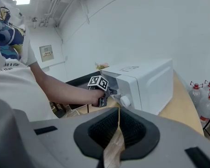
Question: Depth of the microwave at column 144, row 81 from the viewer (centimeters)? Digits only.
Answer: 19.0

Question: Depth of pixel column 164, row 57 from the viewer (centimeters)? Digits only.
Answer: 67.0

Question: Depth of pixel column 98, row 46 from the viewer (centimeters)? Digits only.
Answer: 130.1

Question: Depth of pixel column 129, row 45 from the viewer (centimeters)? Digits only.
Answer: 92.2

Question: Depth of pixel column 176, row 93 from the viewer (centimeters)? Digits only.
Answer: 33.0

